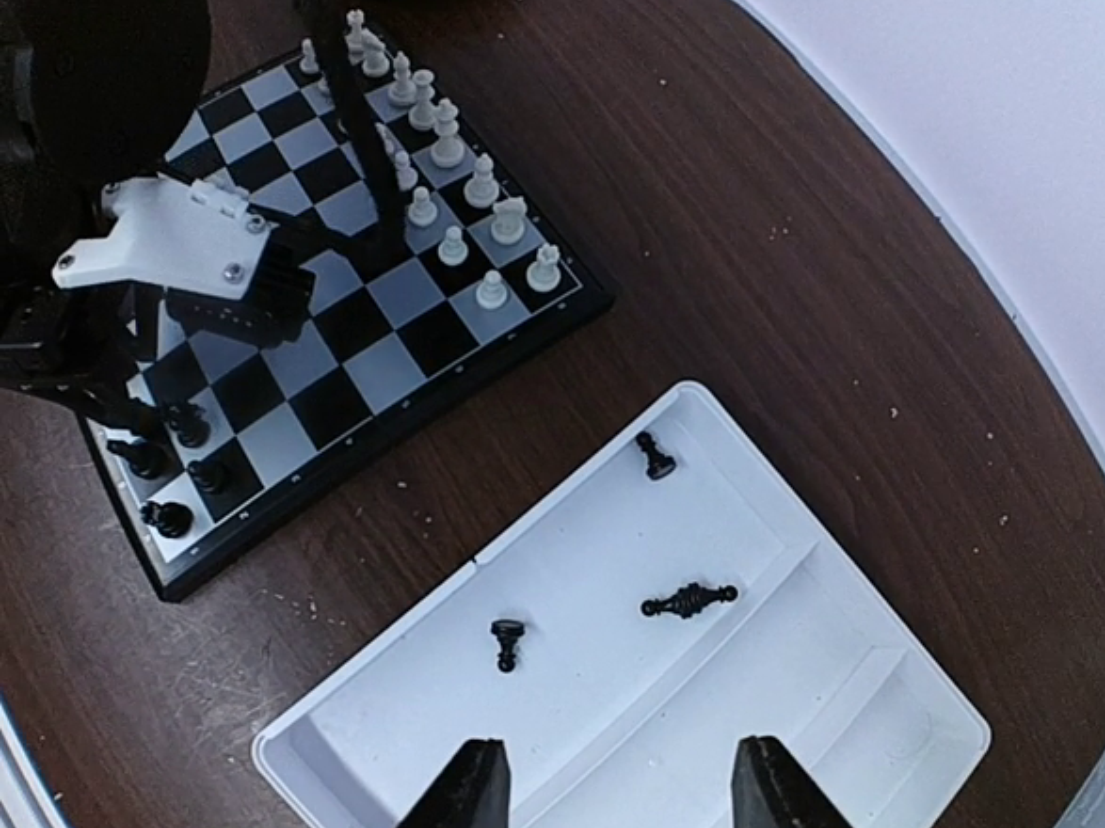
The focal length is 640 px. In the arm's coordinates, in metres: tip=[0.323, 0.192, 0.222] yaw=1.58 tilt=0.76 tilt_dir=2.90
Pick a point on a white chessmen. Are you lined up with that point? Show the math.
White chessmen: at (546, 270)
Going straight down, the gripper lands at: (524, 681)
Offset right in the picture ~ 0.006 m
Offset up in the picture ~ 0.204 m
Picture right, in the arm's axes = (cos(yaw), sin(yaw)) = (cos(1.58), sin(1.58)) = (-0.009, 1.000)
Picture up, in the arm's axes = (-sin(yaw), cos(yaw)) = (-1.000, -0.009)
Move = offset right * picture right + offset up * picture up = 0.006 * (-0.009, 1.000) + 0.204 * (-1.000, -0.009) = (-0.204, 0.004) m
Goal = tip + move = (0.323, 0.192) + (-0.204, 0.004) = (0.119, 0.196) m
Length of the move = sqrt((-0.204)**2 + 0.004**2) = 0.204 m
Lined up (within 0.02 m)? 0.204 >= 0.02, so no
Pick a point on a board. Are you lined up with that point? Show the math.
Board: at (396, 345)
Going straight down, the gripper lands at: (524, 681)
Offset right in the picture ~ -0.069 m
Offset up in the picture ~ 0.161 m
Picture right, in the arm's axes = (cos(yaw), sin(yaw)) = (cos(1.58), sin(1.58)) = (-0.009, 1.000)
Picture up, in the arm's axes = (-sin(yaw), cos(yaw)) = (-1.000, -0.009)
Move = offset right * picture right + offset up * picture up = -0.069 * (-0.009, 1.000) + 0.161 * (-1.000, -0.009) = (-0.160, -0.070) m
Goal = tip + move = (0.323, 0.192) + (-0.160, -0.070) = (0.163, 0.122) m
Length of the move = sqrt((-0.160)**2 + (-0.070)**2) = 0.175 m
Lined up (within 0.02 m)? 0.175 >= 0.02, so no
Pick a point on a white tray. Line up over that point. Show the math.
White tray: at (625, 708)
Going straight down, the gripper lands at: (524, 681)
Offset right in the picture ~ 0.049 m
Offset up in the picture ~ -0.013 m
Picture right, in the arm's axes = (cos(yaw), sin(yaw)) = (cos(1.58), sin(1.58)) = (-0.009, 1.000)
Picture up, in the arm's axes = (-sin(yaw), cos(yaw)) = (-1.000, -0.009)
Move = offset right * picture right + offset up * picture up = 0.049 * (-0.009, 1.000) + (-0.013) * (-1.000, -0.009) = (0.013, 0.049) m
Goal = tip + move = (0.323, 0.192) + (0.013, 0.049) = (0.336, 0.241) m
Length of the move = sqrt(0.013**2 + 0.049**2) = 0.051 m
Lined up to begin with (within 0.02 m)? 0.051 >= 0.02, so no
